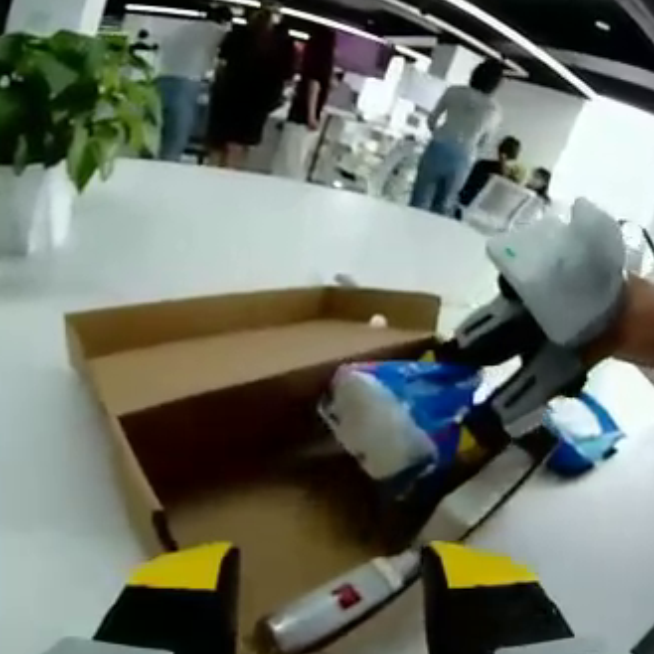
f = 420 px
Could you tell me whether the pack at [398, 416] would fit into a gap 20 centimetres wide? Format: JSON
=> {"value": true}
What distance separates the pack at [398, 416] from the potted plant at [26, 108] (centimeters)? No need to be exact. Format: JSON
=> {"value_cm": 48}
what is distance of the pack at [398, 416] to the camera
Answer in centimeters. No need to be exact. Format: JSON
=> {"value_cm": 25}
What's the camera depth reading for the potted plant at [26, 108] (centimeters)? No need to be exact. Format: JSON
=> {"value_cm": 29}
